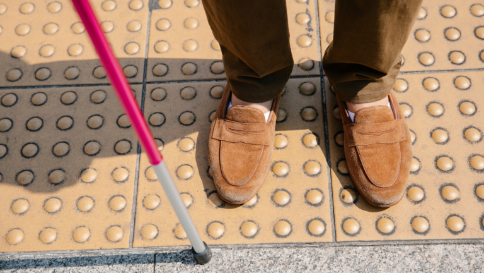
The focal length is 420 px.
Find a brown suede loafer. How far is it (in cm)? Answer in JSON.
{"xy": [240, 149], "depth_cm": 74.2}
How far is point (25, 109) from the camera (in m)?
0.854
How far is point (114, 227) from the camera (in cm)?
74.0
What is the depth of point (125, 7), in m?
0.971
